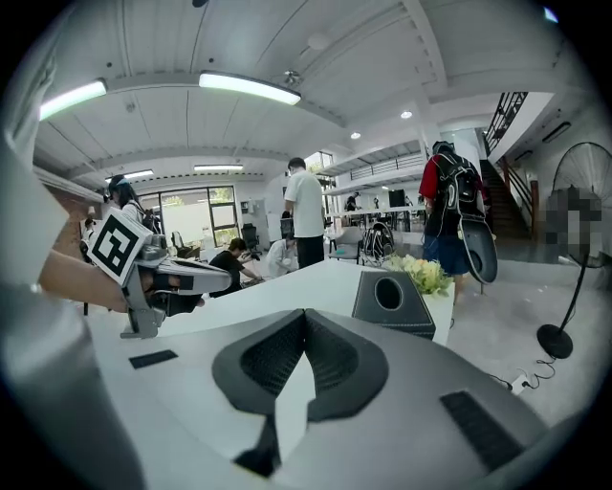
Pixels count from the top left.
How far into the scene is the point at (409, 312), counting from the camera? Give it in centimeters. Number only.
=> 17.5
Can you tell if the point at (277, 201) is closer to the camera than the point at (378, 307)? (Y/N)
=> N
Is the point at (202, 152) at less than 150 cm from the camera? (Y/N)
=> N
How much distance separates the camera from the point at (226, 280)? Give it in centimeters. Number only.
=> 19.3
